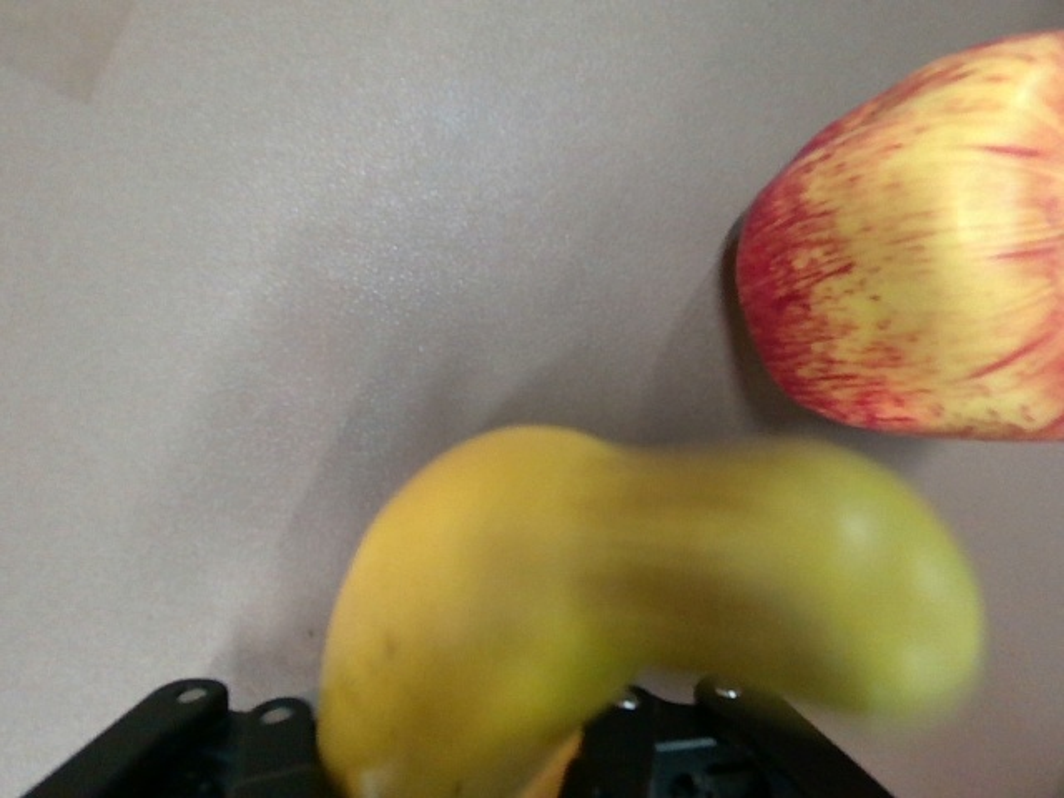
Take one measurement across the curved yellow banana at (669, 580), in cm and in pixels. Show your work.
True size ≈ 15.0 cm
Edges: (325, 649), (943, 526)
Size in the image = √((943 - 325)² + (649 - 526)²) = 630 px
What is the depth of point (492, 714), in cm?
11.3
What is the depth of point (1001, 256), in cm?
8.8
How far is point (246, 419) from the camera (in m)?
0.14
